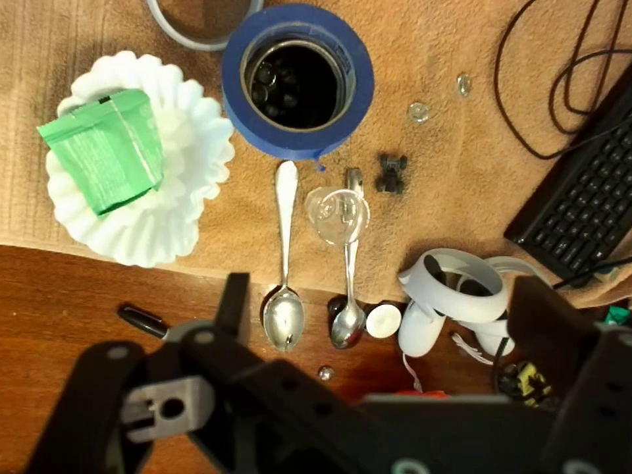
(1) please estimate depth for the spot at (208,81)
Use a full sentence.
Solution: Relative to the camera, the spot at (208,81) sits at a depth of 40.5 centimetres.
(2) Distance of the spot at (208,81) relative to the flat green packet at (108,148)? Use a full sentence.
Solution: The flat green packet at (108,148) and the spot at (208,81) are 10.1 centimetres apart.
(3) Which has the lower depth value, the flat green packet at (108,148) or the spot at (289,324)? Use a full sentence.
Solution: Between the flat green packet at (108,148) and the spot at (289,324), the one that comes first in depth is the flat green packet at (108,148).
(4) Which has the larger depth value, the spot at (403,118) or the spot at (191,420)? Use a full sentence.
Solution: When the spot at (403,118) and the spot at (191,420) are compared by camera distance, the farther is the spot at (403,118).
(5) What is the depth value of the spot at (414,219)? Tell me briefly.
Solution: The camera depth at the spot at (414,219) is 49.4 centimetres.
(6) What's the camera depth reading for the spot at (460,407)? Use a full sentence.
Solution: The camera is separated from the spot at (460,407) by 9.7 centimetres.
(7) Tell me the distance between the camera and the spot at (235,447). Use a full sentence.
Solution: The estimated depth of the spot at (235,447) from the camera is 9.8 centimetres.
